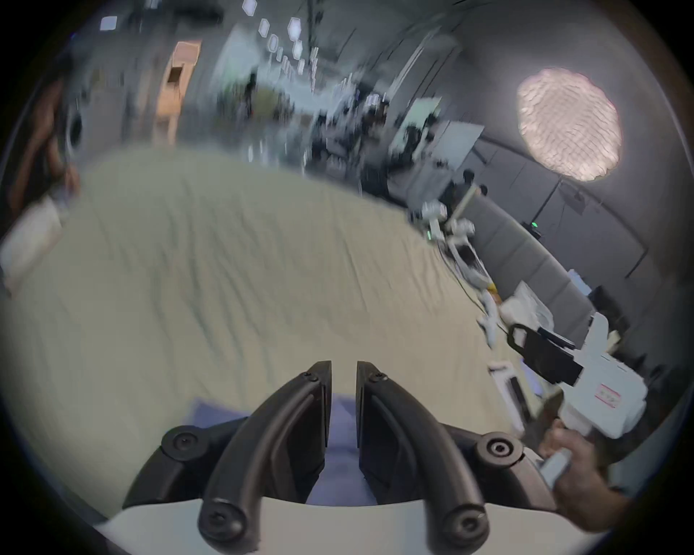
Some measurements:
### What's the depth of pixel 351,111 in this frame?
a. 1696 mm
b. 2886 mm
b

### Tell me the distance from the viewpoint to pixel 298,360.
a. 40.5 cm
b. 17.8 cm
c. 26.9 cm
c

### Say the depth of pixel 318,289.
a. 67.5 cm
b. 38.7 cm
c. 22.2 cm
b

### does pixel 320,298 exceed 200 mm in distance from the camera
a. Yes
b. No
a

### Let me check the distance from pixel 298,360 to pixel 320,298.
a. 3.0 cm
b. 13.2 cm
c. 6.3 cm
b

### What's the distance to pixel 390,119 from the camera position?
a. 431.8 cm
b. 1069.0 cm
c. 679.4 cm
a

